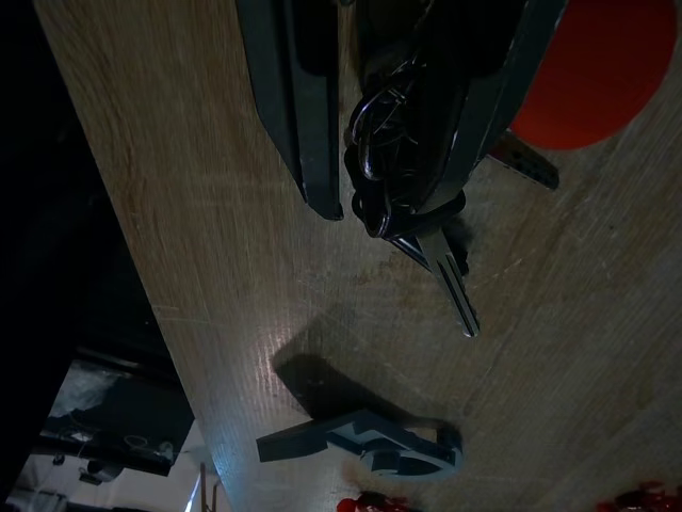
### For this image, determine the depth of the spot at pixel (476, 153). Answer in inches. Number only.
3.1

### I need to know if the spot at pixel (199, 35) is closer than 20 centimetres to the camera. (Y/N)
Y

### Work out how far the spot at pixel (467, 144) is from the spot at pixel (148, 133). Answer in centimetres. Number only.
11.5

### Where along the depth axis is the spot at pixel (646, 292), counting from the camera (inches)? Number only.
7.3

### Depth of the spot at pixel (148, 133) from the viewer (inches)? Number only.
5.7

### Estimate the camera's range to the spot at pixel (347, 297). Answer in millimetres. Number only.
199

